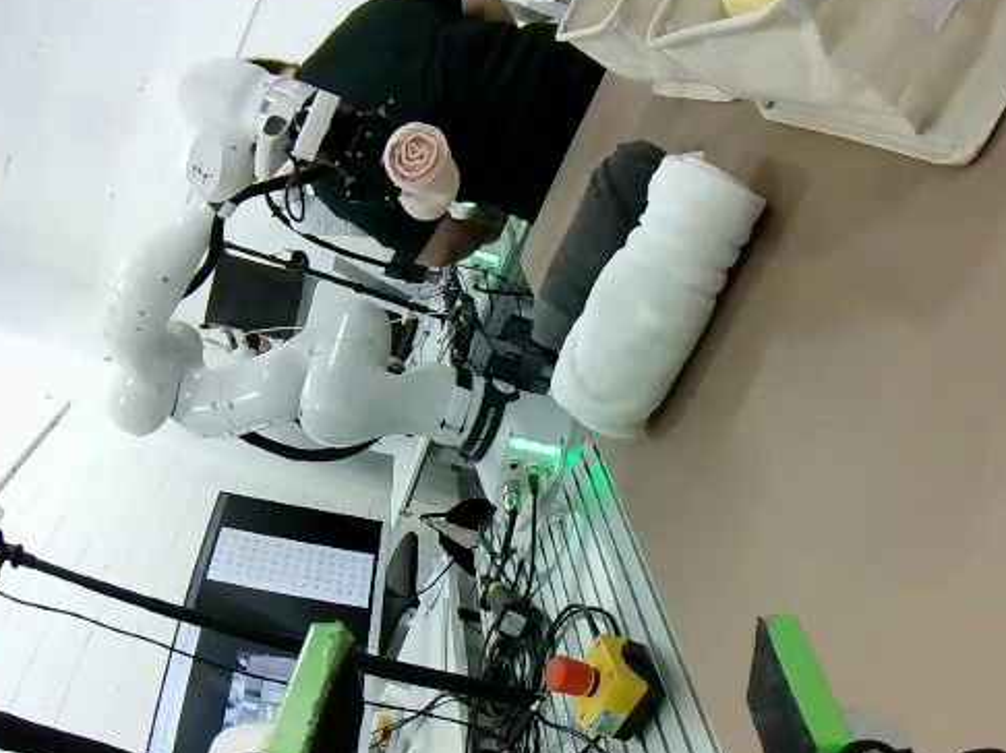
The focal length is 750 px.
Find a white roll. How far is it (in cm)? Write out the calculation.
Pixel: (634, 338)
Endpoints: (586, 424), (722, 173)
Size in the image = sqrt((722 - 586)^2 + (424 - 173)^2) = 285 px
Physical size ≈ 20.6 cm
Distance = focal length * physical size / size in the image = 750 * 20.6 / 285 = 54.2 cm
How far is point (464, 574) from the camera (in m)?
1.50
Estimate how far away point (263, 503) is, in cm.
144.7
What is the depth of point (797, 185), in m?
0.48
